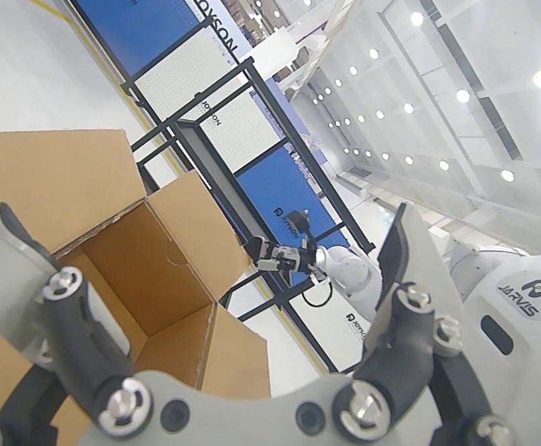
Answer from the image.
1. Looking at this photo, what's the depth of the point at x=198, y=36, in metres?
Looks like 2.843 m.
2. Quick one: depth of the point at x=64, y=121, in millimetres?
I'd say 1793 mm.
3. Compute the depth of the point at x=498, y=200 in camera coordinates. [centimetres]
Depth: 607.7 cm.
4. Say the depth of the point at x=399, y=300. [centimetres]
Depth: 8.8 cm.
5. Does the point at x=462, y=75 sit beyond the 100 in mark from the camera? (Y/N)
Y
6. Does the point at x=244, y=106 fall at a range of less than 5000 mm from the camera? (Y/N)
Y
